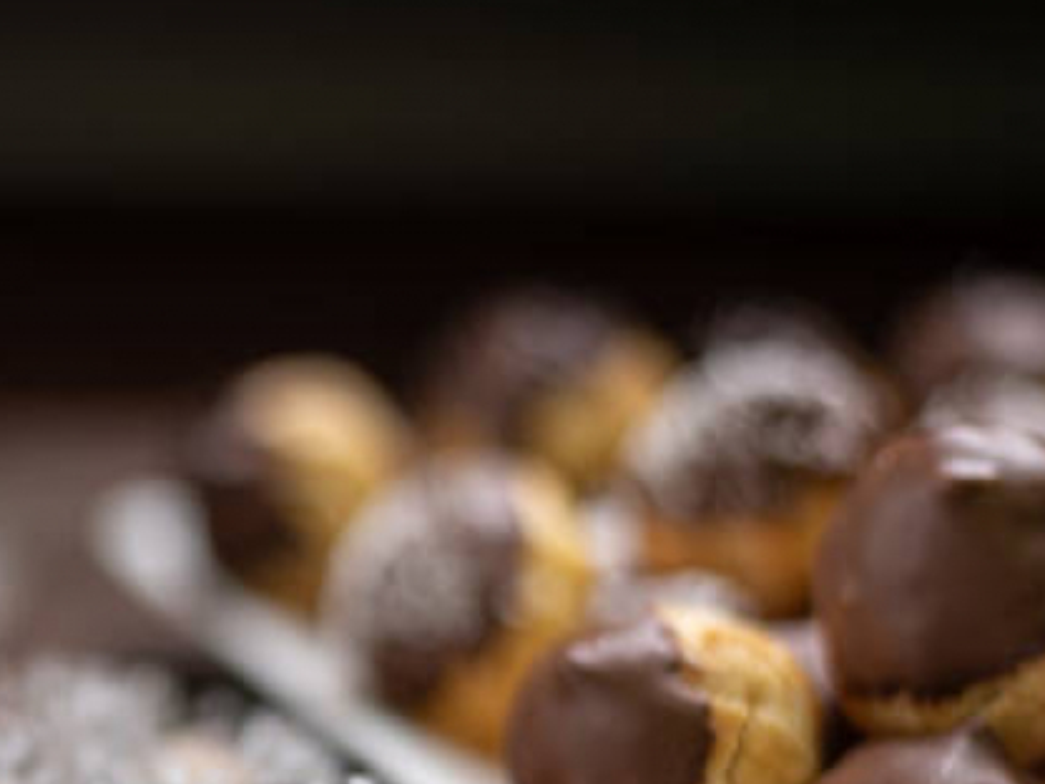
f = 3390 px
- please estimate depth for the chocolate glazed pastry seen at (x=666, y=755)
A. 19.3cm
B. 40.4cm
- B. 40.4cm
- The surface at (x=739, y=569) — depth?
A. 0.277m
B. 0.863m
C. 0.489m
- C. 0.489m
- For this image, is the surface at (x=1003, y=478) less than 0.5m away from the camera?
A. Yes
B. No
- A. Yes
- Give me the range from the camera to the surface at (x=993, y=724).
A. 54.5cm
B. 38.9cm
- B. 38.9cm
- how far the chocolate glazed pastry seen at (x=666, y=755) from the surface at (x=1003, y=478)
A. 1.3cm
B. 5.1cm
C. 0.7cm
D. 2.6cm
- B. 5.1cm
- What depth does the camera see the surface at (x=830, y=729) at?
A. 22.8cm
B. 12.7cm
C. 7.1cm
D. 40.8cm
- D. 40.8cm
